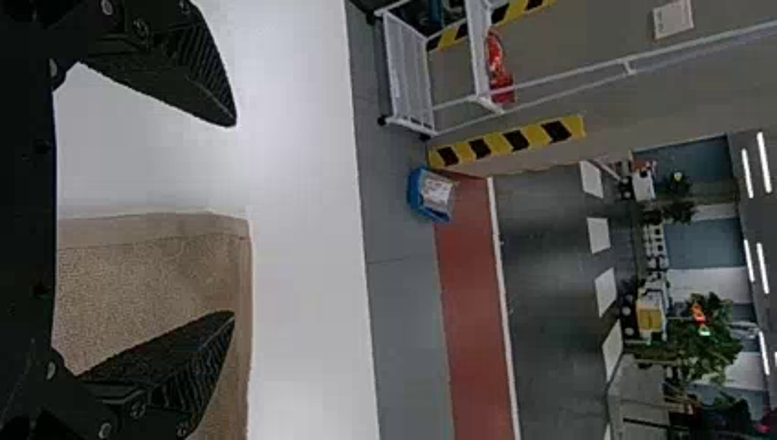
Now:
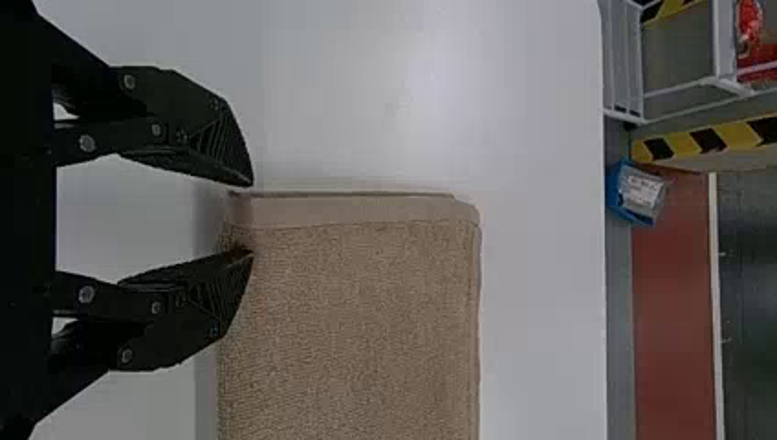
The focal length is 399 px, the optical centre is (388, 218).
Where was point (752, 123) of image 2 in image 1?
[506, 135]
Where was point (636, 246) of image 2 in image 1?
[439, 239]
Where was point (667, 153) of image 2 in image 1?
[455, 159]
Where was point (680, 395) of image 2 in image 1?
[482, 362]
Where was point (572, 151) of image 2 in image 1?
[323, 108]
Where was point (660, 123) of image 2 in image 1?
[446, 135]
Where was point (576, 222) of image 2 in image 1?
[330, 169]
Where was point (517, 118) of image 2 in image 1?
[265, 70]
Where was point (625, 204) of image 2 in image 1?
[425, 203]
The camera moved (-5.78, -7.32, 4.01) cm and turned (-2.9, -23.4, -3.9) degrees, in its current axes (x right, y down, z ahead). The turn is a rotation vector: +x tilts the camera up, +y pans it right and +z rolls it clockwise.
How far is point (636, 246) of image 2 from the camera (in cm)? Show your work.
Same point in image 1: (439, 239)
Lens distortion: small
Corrected for the turn = (439, 239) rotated by (2.9, 23.4, 3.9) degrees = (623, 230)
Parallax in y = 230 - 246 = -16 px
Pixels from centre = 230 - 218 = 12 px
Depth = (focal length * move down - pixels from centre * move ahead) / parallax = (399 * (-7.32) - 12 * 4.01) / (-16) = (-2920.68 - 48.12) / (-16) = -2968.8 / (-16) = 185.6 cm
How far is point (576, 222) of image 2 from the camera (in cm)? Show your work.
Same point in image 1: (330, 169)
Lens distortion: small
Corrected for the turn = (330, 169) rotated by (2.9, 23.4, 3.9) degrees = (500, 148)
Parallax in x = 500 - 576 = -76 px
Pixels from centre = 500 - 388 = 112 px
Depth = (focal length * move right - pixels from centre * move ahead) / parallax = (399 * (-5.78) - 112 * 4.01) / (-76) = (-2306.22 - 449.12) / (-76) = -2755.34 / (-76) = 36.3 cm
